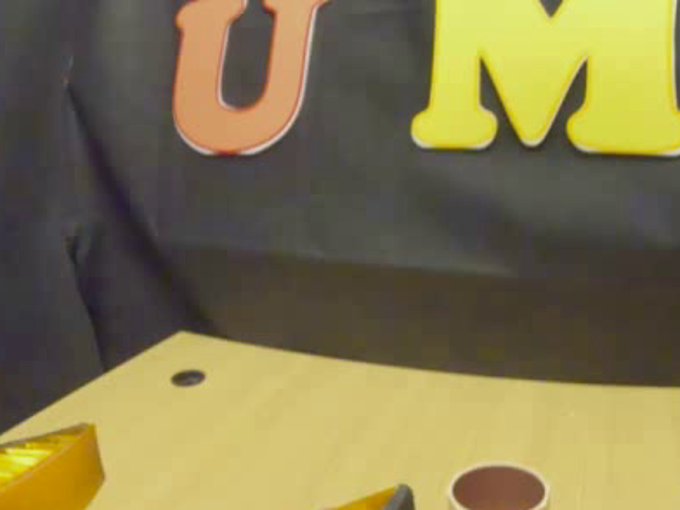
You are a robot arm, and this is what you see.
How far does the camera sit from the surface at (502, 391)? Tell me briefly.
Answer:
The surface at (502, 391) sits 68.8 centimetres from the camera.
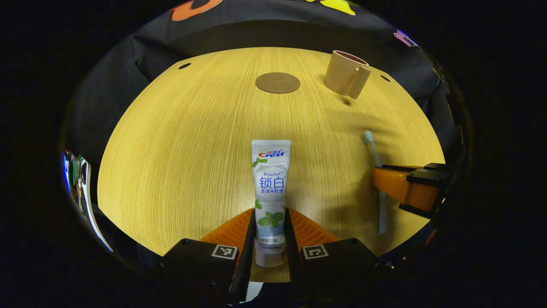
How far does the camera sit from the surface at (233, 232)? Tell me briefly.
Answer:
The surface at (233, 232) sits 9.5 centimetres from the camera.
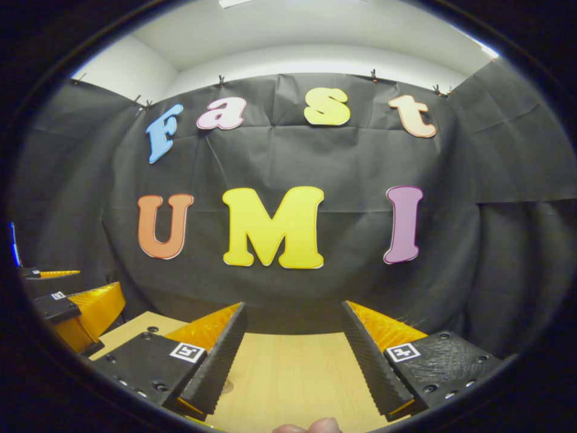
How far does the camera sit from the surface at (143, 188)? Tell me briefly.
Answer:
The surface at (143, 188) sits 72.0 centimetres from the camera.
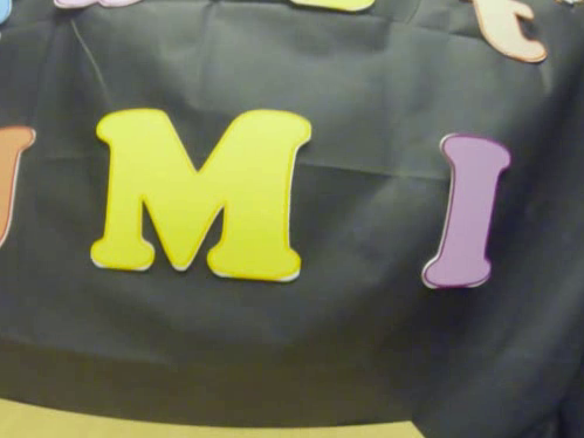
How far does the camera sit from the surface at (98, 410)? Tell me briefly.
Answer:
The surface at (98, 410) sits 54.6 centimetres from the camera.
